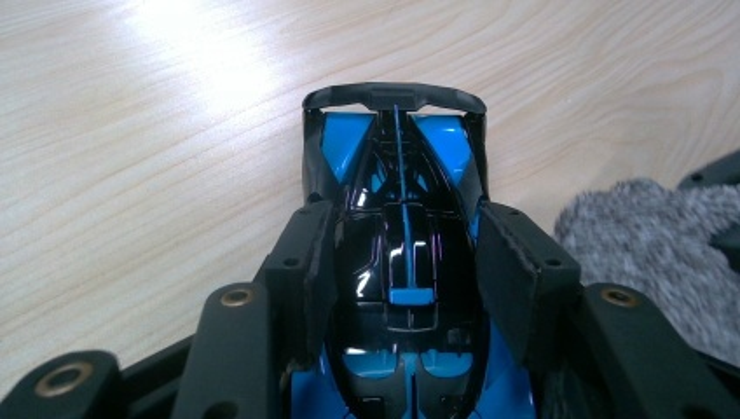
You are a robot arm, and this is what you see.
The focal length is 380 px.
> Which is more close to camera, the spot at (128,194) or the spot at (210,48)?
the spot at (128,194)
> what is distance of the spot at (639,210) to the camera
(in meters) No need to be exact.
approximately 0.11 meters
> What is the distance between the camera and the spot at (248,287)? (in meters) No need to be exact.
approximately 0.07 meters
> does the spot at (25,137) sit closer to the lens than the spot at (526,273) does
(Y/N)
N
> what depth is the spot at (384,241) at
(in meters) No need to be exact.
approximately 0.09 meters
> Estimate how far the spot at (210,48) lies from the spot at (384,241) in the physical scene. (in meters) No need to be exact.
approximately 0.18 meters
